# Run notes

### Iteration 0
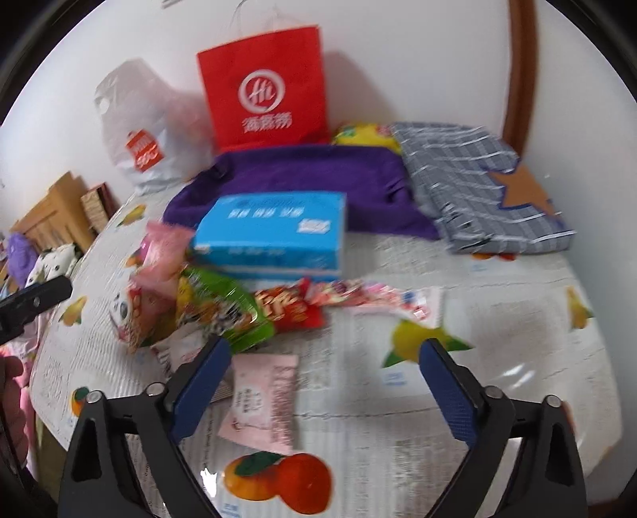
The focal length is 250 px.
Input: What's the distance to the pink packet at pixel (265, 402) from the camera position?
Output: 154 mm
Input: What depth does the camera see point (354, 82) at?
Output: 419 mm
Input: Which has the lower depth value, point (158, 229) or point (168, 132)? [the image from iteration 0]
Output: point (158, 229)

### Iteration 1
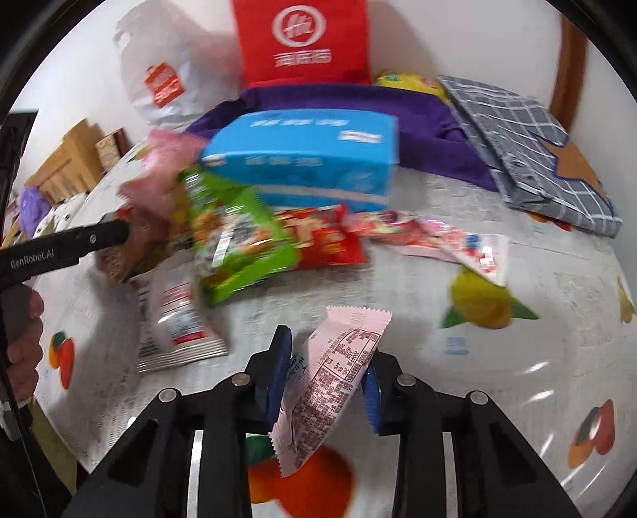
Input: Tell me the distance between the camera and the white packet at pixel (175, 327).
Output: 118 mm
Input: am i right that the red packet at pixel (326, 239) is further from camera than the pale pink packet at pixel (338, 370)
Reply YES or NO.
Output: YES
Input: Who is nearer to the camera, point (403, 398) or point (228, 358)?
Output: point (403, 398)
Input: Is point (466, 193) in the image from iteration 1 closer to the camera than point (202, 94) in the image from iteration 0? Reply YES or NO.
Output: YES
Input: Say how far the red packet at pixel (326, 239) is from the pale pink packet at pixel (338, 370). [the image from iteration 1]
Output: 83 mm
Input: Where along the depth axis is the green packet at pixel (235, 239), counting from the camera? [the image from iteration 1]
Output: 124 mm
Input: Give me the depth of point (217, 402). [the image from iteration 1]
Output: 62 mm
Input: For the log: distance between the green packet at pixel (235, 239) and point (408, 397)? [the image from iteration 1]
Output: 109 mm
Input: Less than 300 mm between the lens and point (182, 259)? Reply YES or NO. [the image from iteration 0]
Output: YES
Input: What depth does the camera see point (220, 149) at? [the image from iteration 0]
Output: 440 mm
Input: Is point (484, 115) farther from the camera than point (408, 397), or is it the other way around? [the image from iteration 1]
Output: point (484, 115)
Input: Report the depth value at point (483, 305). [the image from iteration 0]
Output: 214 mm
